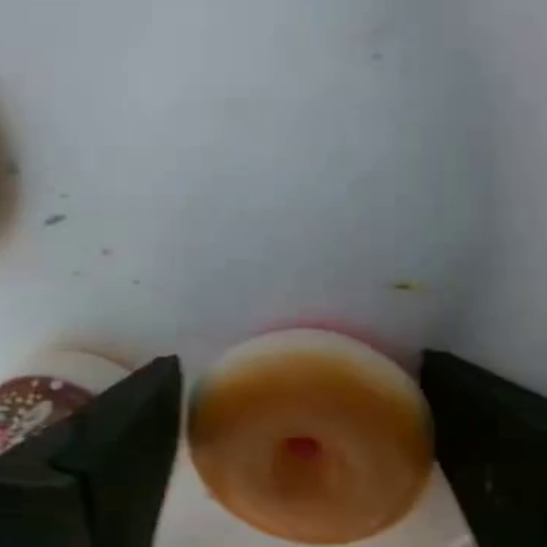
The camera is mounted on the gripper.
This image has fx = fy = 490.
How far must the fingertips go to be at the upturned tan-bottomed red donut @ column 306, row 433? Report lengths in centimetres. ~2.0 centimetres
